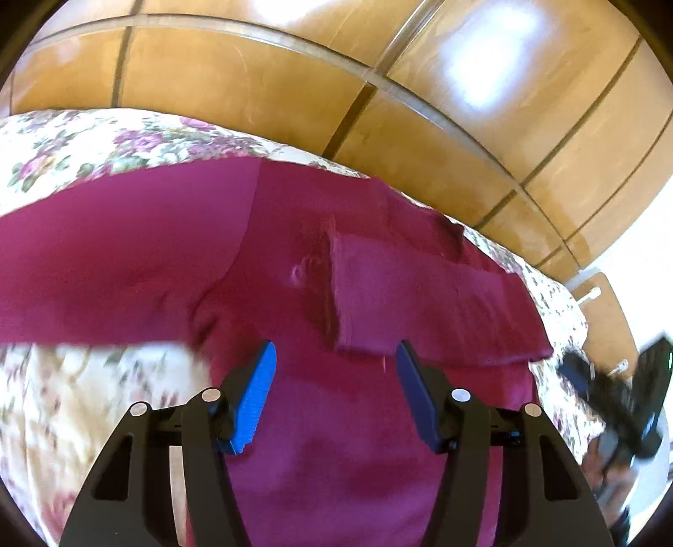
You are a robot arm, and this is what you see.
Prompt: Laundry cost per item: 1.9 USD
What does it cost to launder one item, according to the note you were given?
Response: 1.9 USD

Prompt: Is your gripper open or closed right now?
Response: Your gripper is open.

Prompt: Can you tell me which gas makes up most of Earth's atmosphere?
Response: Nitrogen makes up most of Earth's atmosphere.

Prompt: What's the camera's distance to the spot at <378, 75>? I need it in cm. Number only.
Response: 31.1

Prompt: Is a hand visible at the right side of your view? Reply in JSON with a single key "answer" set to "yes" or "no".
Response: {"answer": "yes"}

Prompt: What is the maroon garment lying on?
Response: The maroon garment is lying on a white fabric with a floral pattern.

